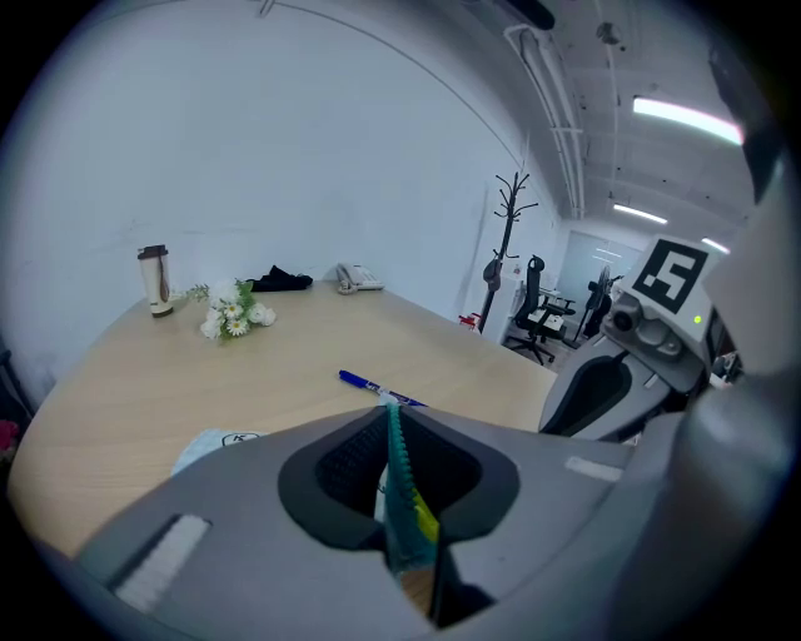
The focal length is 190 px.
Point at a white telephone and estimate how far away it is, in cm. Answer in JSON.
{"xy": [354, 277], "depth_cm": 75.3}
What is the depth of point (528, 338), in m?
2.291
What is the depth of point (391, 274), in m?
1.087
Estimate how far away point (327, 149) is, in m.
0.615
